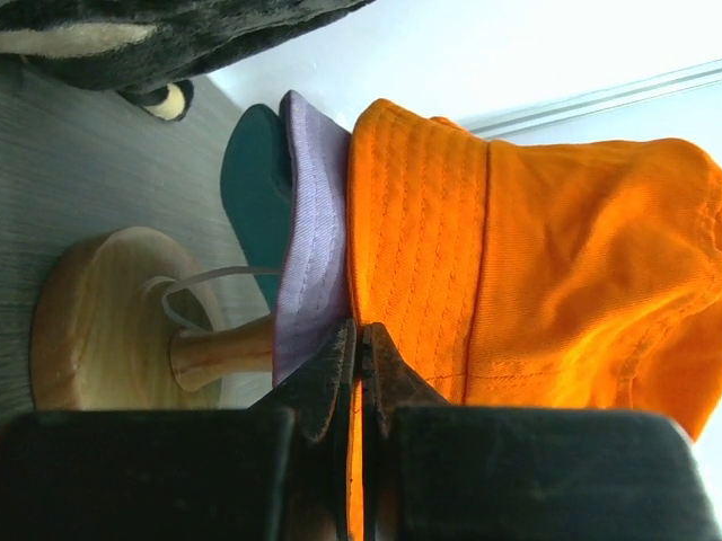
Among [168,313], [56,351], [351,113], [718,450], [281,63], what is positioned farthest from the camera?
[718,450]

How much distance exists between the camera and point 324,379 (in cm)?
9.4

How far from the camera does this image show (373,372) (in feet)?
0.32

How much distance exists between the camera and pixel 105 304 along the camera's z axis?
22.2 centimetres

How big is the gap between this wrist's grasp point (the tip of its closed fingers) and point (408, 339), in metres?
0.02

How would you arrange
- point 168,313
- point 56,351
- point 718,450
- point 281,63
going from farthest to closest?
point 718,450
point 281,63
point 168,313
point 56,351

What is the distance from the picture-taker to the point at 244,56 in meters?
0.28

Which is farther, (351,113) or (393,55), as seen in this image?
(351,113)

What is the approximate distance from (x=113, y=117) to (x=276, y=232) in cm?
16.5

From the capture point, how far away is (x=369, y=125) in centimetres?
16.8

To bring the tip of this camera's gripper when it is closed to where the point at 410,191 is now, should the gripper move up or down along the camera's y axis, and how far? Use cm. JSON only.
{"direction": "up", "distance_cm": 4.6}

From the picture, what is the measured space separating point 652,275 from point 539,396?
0.194 feet

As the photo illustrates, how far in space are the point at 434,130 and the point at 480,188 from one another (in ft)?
0.09

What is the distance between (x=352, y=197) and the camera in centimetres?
15.8

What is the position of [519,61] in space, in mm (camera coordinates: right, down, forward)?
(219, -289, 671)

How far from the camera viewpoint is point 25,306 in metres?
0.20

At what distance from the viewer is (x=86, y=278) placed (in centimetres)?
21.6

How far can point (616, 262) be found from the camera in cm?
17.5

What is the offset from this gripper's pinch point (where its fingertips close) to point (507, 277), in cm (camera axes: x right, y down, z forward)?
(5.3, -1.6, 2.0)

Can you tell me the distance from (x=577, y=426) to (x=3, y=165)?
0.25 metres

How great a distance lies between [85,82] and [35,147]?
44 millimetres

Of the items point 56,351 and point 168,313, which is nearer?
point 56,351

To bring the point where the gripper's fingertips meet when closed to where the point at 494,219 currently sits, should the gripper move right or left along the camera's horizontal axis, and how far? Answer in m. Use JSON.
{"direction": "right", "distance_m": 0.049}

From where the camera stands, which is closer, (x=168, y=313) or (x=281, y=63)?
(x=168, y=313)

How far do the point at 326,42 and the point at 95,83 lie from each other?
1.177ft

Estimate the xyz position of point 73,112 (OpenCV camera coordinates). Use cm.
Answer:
(-15.7, -8.7, 26.5)

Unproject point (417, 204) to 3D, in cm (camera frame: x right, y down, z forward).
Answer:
(1.9, -2.2, 16.6)
